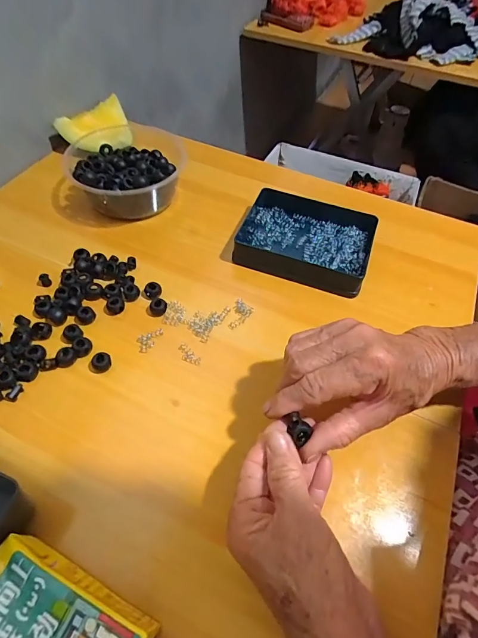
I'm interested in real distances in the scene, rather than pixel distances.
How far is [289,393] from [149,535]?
0.146 meters

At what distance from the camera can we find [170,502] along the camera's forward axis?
277 mm

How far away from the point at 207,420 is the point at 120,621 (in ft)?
0.473

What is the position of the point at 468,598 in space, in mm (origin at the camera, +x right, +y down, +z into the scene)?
(141, 172, 224)

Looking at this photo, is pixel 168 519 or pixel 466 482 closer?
pixel 168 519

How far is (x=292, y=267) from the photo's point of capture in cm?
39.4

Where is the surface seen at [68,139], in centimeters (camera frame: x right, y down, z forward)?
(-24.2, -25.4, 51.5)

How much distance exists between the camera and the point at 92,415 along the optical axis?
1.026 feet

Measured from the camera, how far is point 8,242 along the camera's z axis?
425mm

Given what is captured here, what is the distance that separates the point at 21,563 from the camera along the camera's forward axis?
0.711 ft

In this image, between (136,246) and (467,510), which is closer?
(467,510)

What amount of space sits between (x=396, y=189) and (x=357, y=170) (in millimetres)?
114

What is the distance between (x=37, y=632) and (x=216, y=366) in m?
0.214

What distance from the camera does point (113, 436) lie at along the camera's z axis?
0.303 m

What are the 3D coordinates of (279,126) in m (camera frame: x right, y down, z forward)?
(0.154, -0.738, 1.396)

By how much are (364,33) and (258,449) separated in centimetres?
101.3

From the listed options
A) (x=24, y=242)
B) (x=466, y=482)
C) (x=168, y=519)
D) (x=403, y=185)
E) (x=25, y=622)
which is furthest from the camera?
(x=403, y=185)

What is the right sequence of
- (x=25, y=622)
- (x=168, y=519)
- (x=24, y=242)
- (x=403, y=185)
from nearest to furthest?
(x=25, y=622) → (x=168, y=519) → (x=24, y=242) → (x=403, y=185)

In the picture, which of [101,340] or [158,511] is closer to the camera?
[158,511]

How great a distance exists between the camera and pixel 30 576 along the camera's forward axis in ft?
0.701

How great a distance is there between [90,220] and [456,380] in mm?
428

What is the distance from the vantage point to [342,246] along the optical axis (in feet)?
1.414

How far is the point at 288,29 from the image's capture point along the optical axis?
33.97 inches
